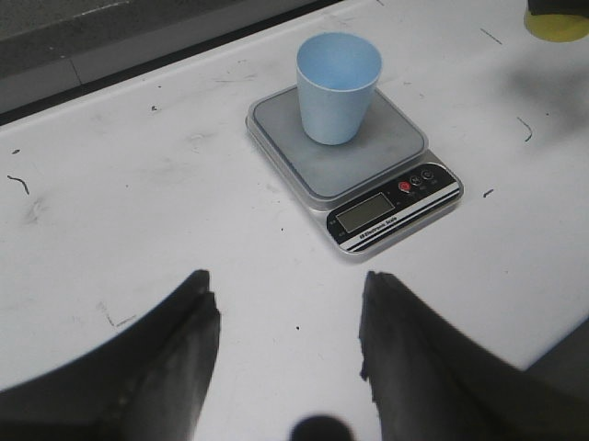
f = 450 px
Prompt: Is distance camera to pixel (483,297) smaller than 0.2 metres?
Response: nope

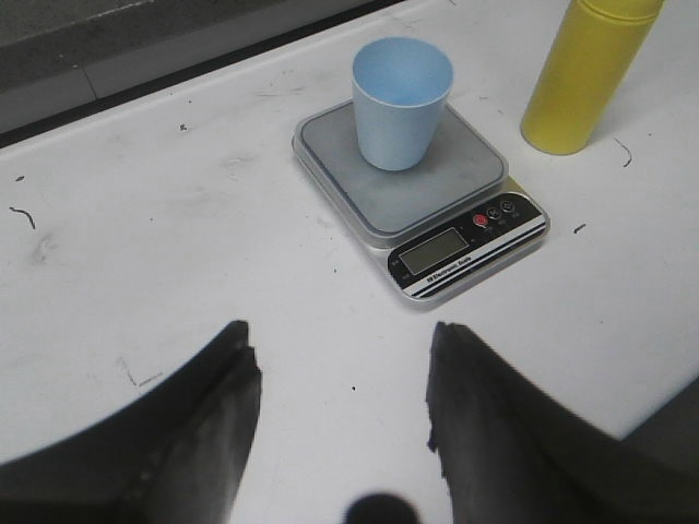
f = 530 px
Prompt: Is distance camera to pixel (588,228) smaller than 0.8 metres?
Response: yep

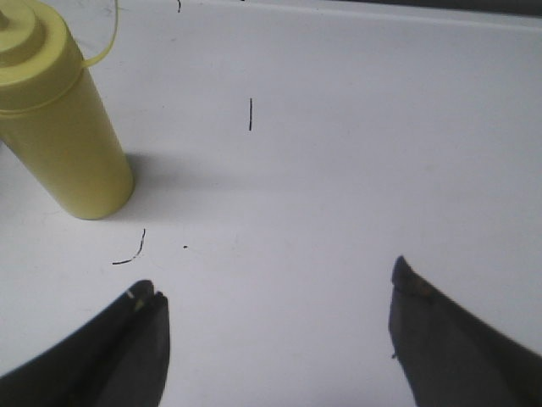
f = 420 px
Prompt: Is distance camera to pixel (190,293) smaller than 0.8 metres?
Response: yep

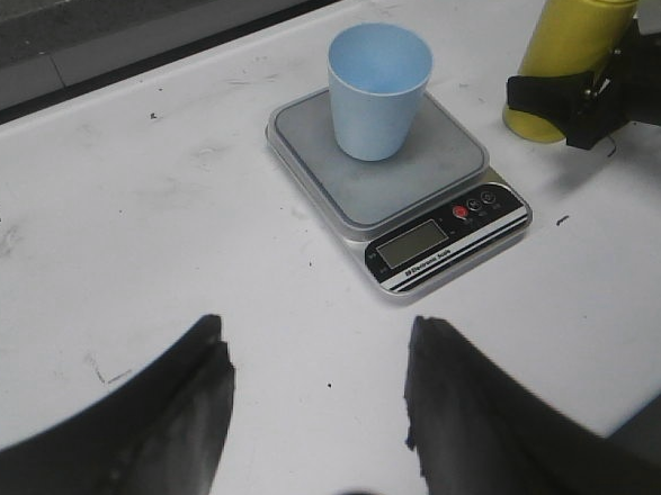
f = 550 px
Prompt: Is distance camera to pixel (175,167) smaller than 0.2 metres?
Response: nope

